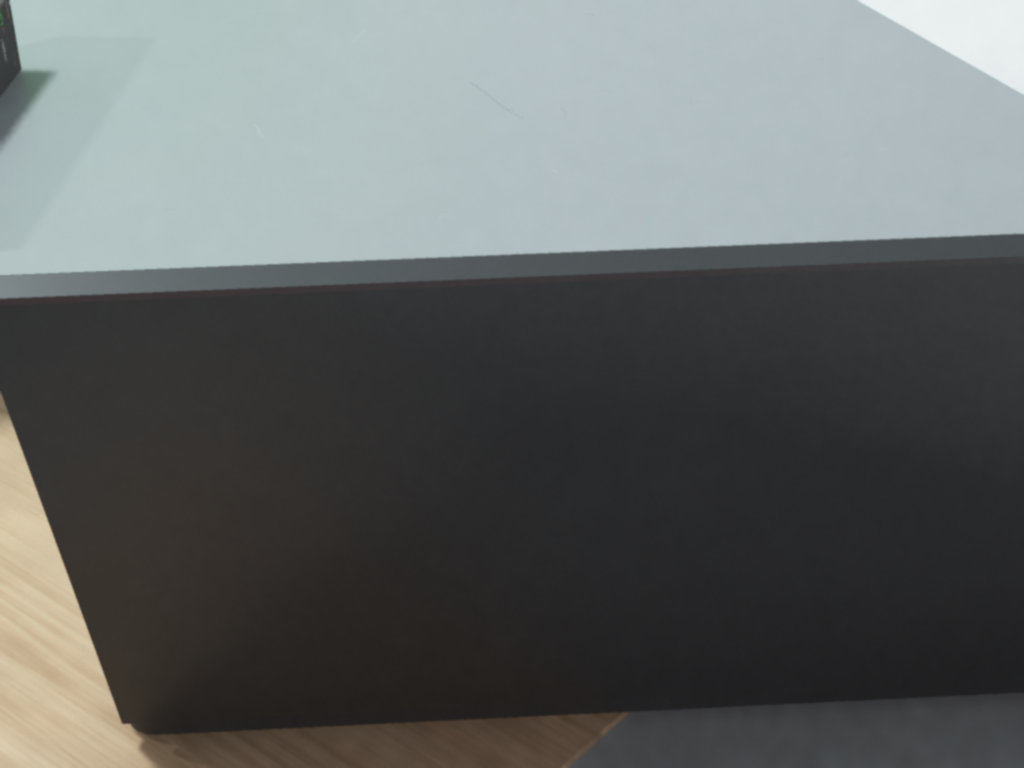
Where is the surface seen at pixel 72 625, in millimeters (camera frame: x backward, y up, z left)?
(-582, -74, 135)

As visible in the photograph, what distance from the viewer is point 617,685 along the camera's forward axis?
1.743 ft

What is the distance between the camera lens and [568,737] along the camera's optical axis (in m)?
0.54

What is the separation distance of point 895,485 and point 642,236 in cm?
34.5

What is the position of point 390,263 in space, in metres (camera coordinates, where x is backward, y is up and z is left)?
(-0.389, 0.025, 0.025)

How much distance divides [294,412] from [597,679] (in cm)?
15.1

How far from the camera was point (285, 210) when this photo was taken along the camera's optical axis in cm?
81.2

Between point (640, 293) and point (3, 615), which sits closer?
point (640, 293)

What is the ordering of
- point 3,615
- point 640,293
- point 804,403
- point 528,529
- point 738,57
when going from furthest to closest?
point 738,57 > point 3,615 > point 528,529 > point 804,403 > point 640,293

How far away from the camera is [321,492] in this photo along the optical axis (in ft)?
1.46

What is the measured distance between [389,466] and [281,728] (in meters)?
0.13

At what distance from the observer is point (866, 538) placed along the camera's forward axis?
47.5 centimetres

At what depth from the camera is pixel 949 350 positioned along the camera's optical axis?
0.41 m

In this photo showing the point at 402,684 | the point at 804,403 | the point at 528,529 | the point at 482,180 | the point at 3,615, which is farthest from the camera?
the point at 482,180

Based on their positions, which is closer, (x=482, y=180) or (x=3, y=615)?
(x=3, y=615)

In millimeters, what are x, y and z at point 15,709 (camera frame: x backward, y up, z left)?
(-551, -94, 144)

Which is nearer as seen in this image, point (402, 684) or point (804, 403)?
point (804, 403)

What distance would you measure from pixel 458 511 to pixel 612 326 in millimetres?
77

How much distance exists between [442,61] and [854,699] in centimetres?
48.8

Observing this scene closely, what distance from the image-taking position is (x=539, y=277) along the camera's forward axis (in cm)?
38.7

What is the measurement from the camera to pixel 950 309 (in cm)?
40.1

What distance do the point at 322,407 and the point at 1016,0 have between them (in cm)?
264.5

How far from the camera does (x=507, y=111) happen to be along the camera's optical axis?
89.2 cm
